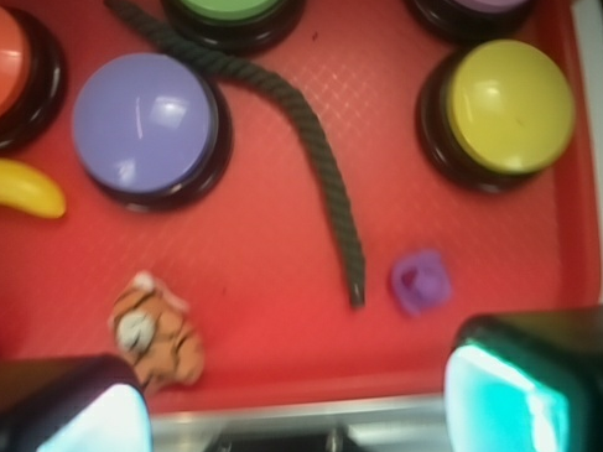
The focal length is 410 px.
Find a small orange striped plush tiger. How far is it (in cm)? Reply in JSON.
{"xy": [157, 339], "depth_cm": 21.1}
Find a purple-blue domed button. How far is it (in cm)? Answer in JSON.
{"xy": [144, 110], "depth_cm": 20.7}
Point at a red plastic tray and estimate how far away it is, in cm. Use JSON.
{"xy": [249, 253], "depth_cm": 24.3}
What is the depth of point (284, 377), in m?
0.239
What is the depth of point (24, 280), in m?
0.236
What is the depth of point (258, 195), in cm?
24.5
